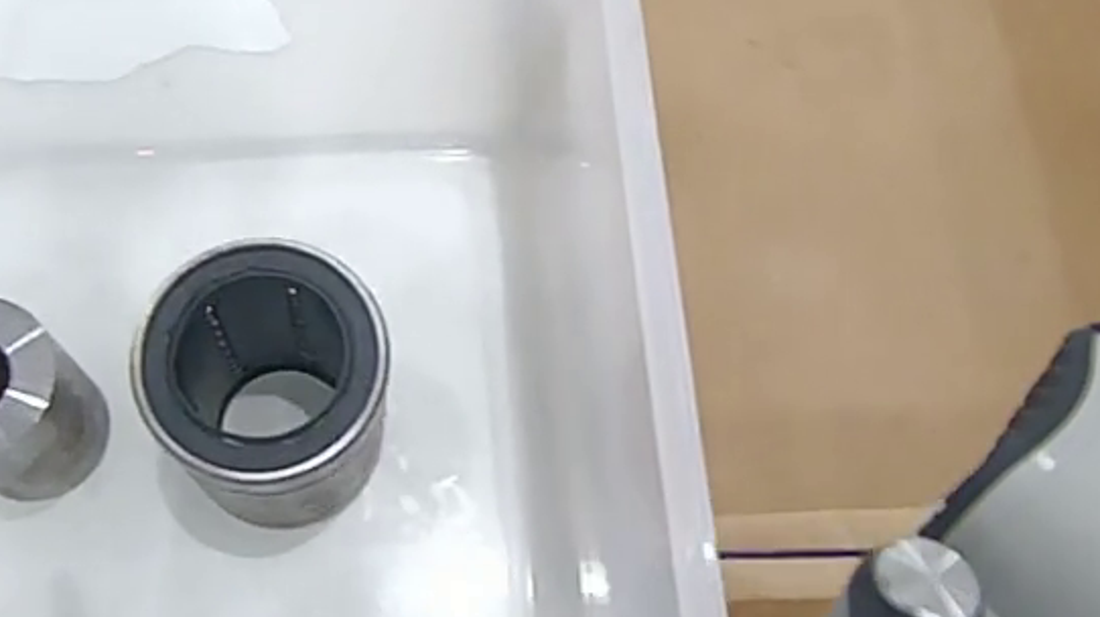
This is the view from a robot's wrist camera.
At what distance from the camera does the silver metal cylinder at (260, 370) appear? 25.5cm.
